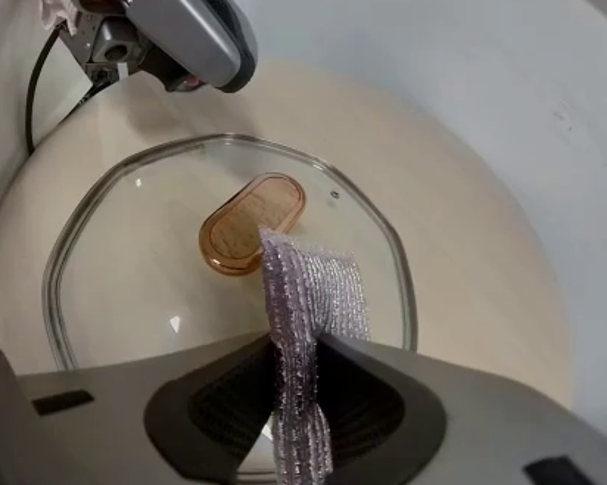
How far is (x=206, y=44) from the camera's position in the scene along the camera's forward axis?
0.079m

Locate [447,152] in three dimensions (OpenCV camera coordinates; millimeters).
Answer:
(348, -210, 453)

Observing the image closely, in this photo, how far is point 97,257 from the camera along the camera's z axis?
14.2 cm

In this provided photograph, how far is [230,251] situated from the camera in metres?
0.107

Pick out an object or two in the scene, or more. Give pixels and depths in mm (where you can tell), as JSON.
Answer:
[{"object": "silvery mesh scrub cloth", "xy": [308, 326]}, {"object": "brown oval knob", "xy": [249, 224], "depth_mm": 117}, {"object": "lid", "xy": [146, 266], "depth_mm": 154}]

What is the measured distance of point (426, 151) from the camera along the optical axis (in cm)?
41.2

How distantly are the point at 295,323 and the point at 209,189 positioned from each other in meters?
0.164

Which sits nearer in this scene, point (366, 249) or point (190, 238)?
point (190, 238)

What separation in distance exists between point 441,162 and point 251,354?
1.630 ft

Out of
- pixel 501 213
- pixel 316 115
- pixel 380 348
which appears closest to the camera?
pixel 380 348

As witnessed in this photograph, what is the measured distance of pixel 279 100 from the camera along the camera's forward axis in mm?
329

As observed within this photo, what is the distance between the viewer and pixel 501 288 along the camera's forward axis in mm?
275

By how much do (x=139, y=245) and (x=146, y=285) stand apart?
0.035m

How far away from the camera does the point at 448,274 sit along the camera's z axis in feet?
0.820

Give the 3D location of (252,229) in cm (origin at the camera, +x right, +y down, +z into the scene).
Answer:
(-2.7, -0.7, 11.6)

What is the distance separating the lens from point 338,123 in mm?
346

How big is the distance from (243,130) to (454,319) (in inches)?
13.55

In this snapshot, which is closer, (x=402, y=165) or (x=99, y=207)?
(x=99, y=207)
